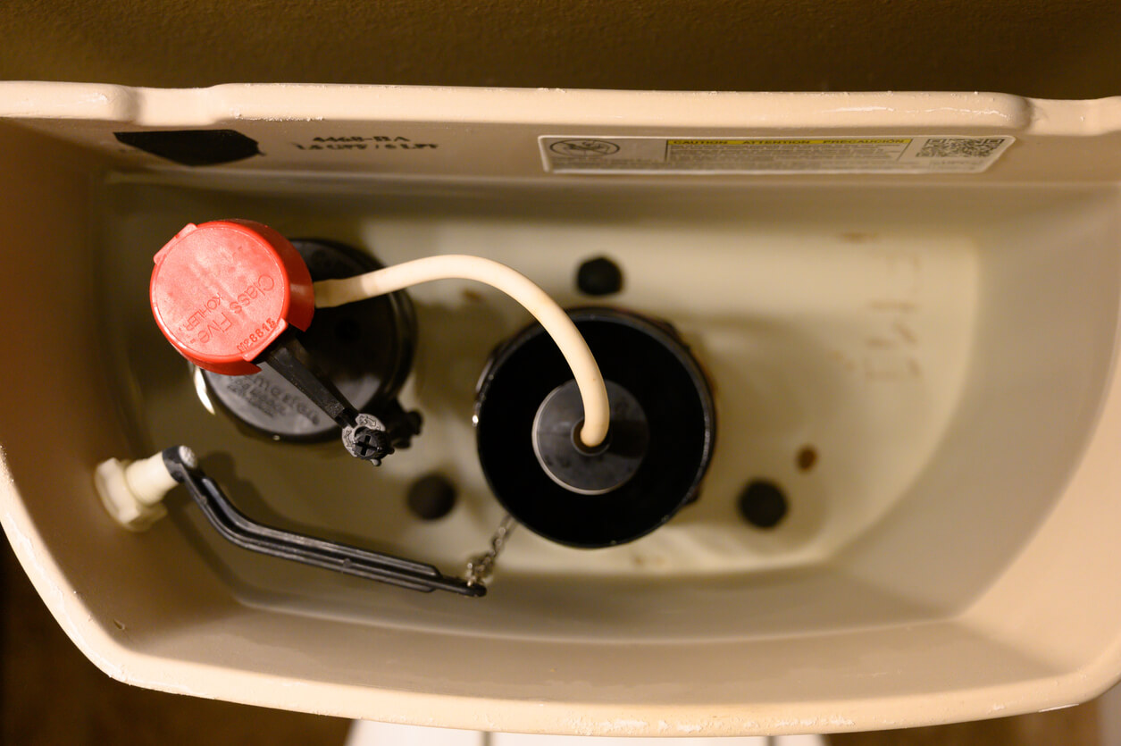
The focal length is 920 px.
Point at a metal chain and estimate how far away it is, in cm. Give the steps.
Pixel: (489, 557)
Edges: (470, 584), (513, 516)
Size in pixels = √((513 - 470)² + (584 - 516)²) = 80 px
Real size ≈ 4.0 cm
Depth = focal length × real size / size in pixels = 920 × 4.0 / 80 = 46.0 cm
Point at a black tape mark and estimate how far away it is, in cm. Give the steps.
Pixel: (193, 145)
Edges: (117, 138), (259, 149)
Size in pixels = √((259 - 117)² + (149 - 138)²) = 142 px
Real size ≈ 6.0 cm
Depth = focal length × real size / size in pixels = 920 × 6.0 / 142 = 38.9 cm
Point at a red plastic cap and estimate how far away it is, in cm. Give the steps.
Pixel: (229, 293)
Edges: (152, 311), (310, 274)
Size in pixels = √((310 - 152)² + (311 - 274)²) = 162 px
Real size ≈ 6.0 cm
Depth = focal length × real size / size in pixels = 920 × 6.0 / 162 = 34.1 cm
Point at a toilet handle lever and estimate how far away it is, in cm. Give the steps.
Pixel: (304, 543)
Edges: (165, 465), (481, 595)
Size in pixels = √((481 - 165)² + (595 - 465)²) = 342 px
Real size ≈ 14.4 cm
Depth = focal length × real size / size in pixels = 920 × 14.4 / 342 = 38.7 cm
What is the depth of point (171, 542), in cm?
41.4
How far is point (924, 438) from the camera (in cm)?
50.1
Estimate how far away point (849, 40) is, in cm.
46.8
